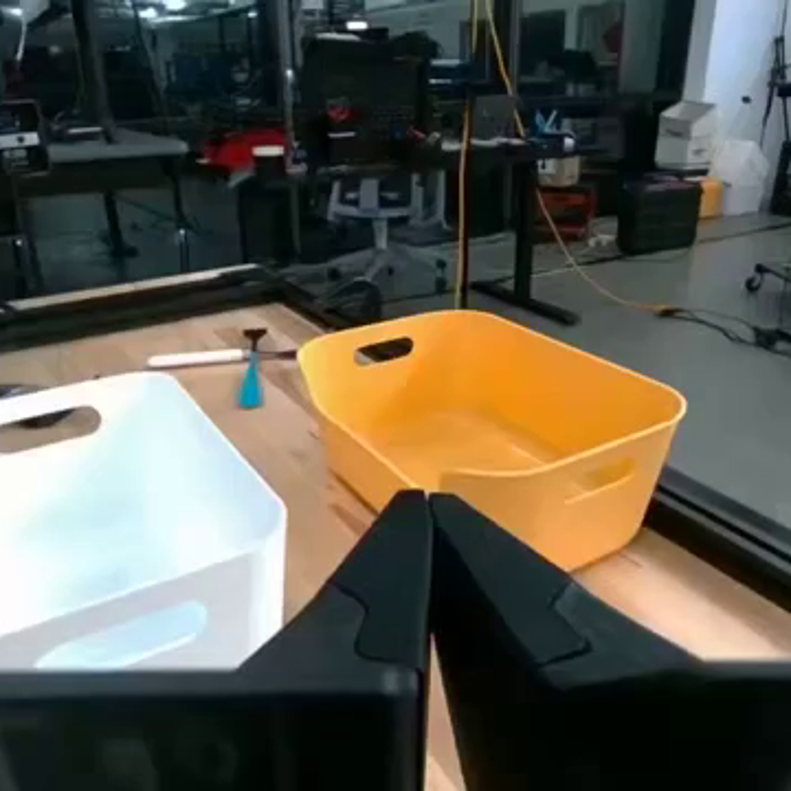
Question: How far would my fingertips travel in a straight line to get to the white bin at [97, 541]?
Answer: That's about 12.8 inches.

